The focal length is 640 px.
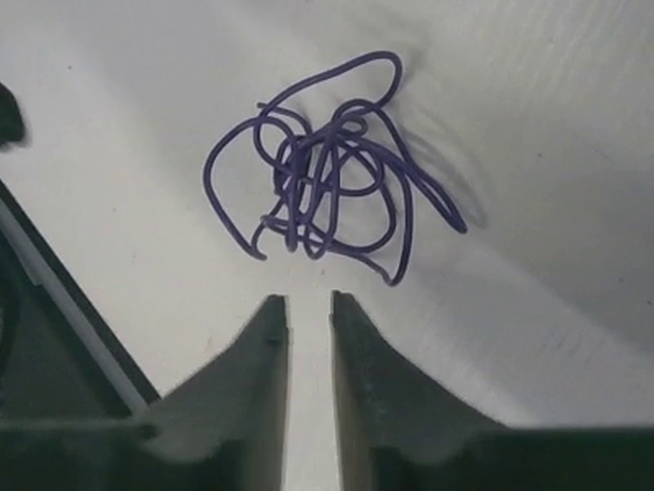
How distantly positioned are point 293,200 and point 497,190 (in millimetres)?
62

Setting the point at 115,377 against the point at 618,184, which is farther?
the point at 115,377

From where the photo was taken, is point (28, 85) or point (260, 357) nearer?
point (260, 357)

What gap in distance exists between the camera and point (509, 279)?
153mm

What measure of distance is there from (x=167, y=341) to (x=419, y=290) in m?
0.12

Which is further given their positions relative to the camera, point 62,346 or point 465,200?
point 62,346

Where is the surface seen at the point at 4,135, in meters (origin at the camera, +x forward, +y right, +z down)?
(0.137, -0.070, -0.024)

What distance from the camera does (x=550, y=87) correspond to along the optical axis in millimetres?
141

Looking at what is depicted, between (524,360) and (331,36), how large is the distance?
0.336ft

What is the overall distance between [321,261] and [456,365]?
52mm

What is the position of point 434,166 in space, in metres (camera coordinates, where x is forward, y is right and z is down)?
(0.163, 0.027, -0.020)

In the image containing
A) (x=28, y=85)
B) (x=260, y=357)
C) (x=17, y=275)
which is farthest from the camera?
(x=17, y=275)

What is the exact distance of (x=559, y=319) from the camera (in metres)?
0.15

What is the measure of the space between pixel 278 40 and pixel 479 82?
7.1cm

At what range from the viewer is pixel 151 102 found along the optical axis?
24.5 cm

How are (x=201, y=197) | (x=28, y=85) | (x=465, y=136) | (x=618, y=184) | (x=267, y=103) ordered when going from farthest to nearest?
(x=28, y=85), (x=201, y=197), (x=267, y=103), (x=465, y=136), (x=618, y=184)

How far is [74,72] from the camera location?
0.28 metres

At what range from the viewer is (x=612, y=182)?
135mm

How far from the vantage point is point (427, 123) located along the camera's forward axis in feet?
0.54

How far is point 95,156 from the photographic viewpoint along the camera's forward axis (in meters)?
0.28

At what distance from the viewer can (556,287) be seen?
0.15m

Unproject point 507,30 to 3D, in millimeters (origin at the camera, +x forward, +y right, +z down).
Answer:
(146, 42, -50)

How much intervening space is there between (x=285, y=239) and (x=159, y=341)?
8.9 cm
